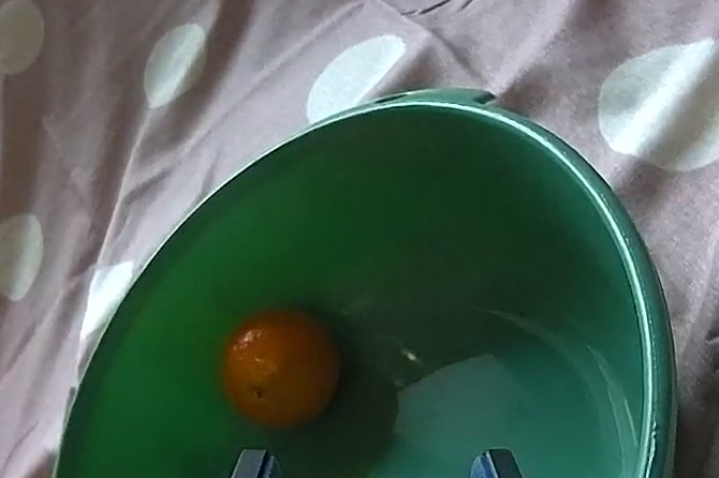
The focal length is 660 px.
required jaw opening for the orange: 1.7 in.
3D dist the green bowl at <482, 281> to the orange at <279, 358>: 3.0 in.
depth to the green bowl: 8.8 in.
